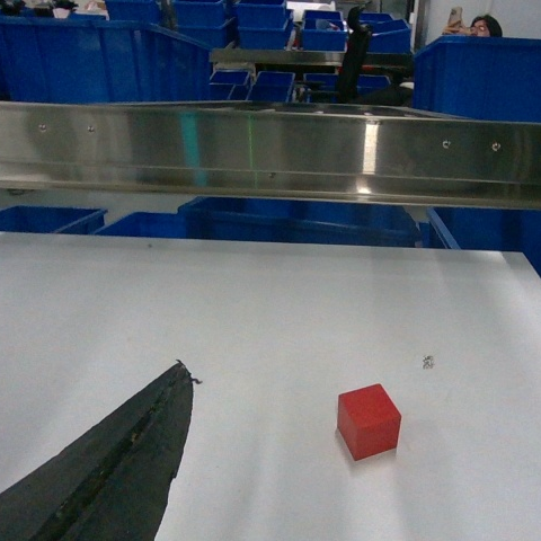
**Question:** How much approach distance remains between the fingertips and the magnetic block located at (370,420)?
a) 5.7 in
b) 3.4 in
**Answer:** a

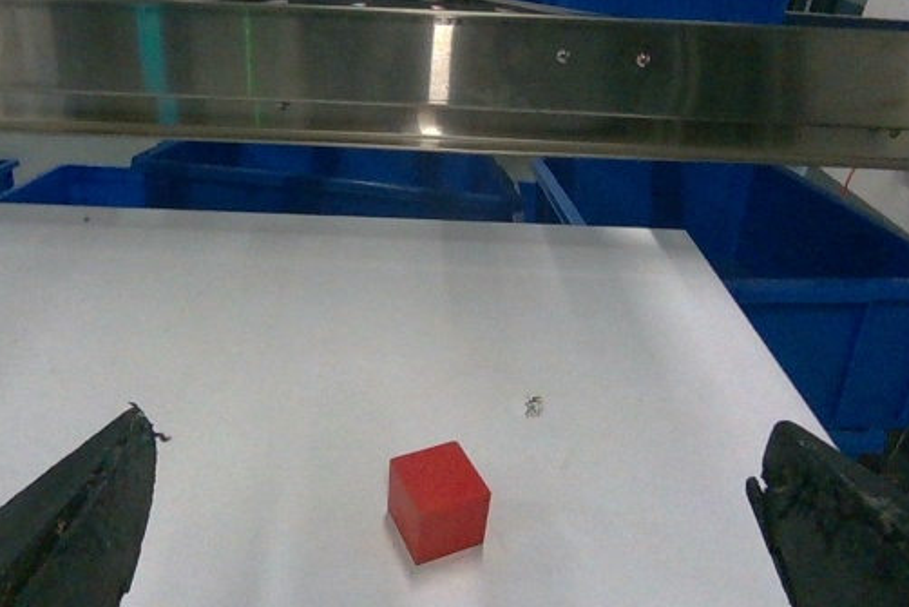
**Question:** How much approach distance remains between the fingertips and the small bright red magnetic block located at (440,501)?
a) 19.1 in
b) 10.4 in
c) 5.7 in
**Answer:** c

